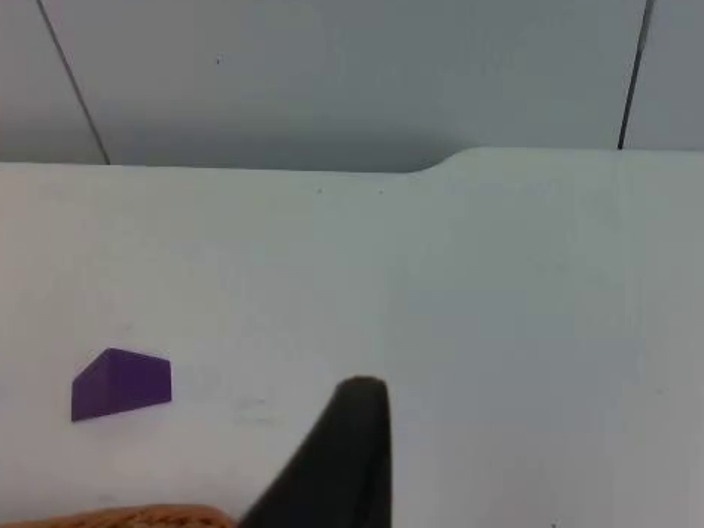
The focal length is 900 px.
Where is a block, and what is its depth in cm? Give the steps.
Position in the image: (121, 384)
Endpoints: (71, 390), (170, 369)
Size in the image = √((170 - 71)² + (390 - 369)²) = 101 px
Physical size ≈ 6.0 cm
Distance from the camera = focal length · physical size / size in the image = 900 · 6.0 / 101 = 53.5 cm
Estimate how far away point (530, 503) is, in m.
0.51
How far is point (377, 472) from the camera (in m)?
0.09
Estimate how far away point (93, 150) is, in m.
0.73
